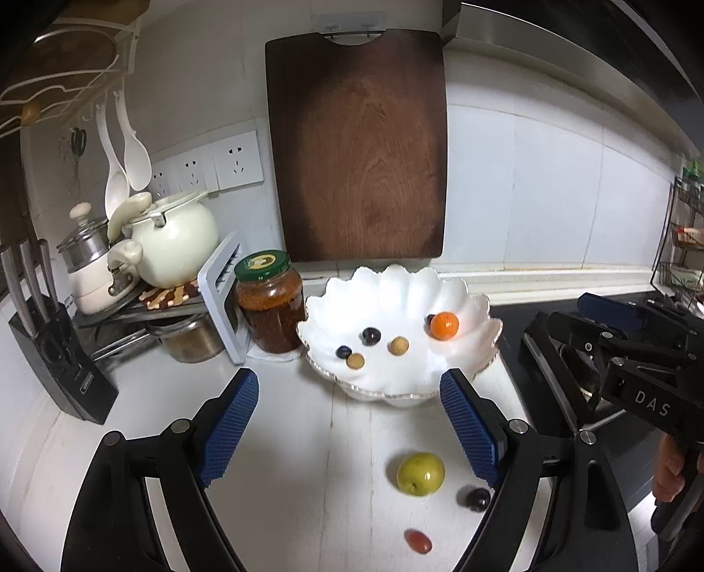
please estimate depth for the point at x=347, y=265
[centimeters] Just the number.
50.1
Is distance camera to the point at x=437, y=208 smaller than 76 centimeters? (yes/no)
yes
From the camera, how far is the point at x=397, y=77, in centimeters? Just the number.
28.9
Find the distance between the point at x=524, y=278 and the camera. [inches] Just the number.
19.2
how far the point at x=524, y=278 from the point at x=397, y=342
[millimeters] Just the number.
337
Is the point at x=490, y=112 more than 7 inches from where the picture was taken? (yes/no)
yes
